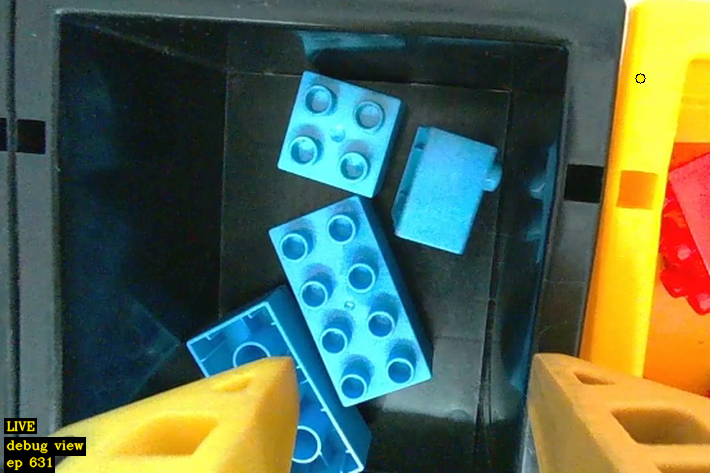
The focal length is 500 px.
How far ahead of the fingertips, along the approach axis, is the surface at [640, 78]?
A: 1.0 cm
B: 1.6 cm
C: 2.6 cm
C
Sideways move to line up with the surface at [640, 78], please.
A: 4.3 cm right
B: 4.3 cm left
A
